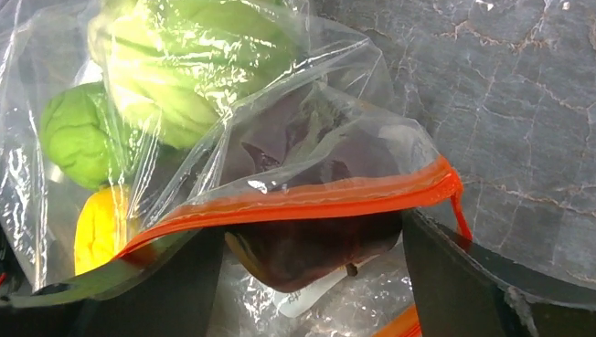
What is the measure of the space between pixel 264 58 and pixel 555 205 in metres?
0.135

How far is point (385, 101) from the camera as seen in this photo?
0.197 m

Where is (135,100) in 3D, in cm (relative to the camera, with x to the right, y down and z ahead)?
(-6.7, -2.8, 16.7)

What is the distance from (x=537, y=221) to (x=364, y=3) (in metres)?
0.143

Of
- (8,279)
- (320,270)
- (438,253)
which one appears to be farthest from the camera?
(8,279)

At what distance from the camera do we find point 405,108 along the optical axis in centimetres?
19.5

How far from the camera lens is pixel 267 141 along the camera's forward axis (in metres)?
0.156

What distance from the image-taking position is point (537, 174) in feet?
0.531

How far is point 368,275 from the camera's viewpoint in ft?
0.610

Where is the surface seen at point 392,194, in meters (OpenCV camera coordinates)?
(0.028, 0.008, 0.116)

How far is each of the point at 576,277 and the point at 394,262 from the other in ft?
0.238

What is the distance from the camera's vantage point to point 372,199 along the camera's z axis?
114 mm

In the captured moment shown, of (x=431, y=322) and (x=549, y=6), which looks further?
(x=549, y=6)

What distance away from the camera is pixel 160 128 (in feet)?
0.542

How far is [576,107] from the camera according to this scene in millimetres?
159

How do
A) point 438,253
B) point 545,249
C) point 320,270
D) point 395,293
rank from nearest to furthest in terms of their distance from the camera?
point 438,253 → point 320,270 → point 545,249 → point 395,293

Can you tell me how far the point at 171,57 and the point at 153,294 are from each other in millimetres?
105

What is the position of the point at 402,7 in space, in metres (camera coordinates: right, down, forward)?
(0.055, -0.085, 0.205)

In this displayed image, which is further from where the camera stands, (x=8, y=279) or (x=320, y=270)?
(x=8, y=279)

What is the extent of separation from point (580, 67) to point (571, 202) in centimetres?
5.8

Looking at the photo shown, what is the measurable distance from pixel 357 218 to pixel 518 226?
0.080m

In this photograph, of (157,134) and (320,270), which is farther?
(157,134)

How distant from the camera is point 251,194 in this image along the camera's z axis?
123mm
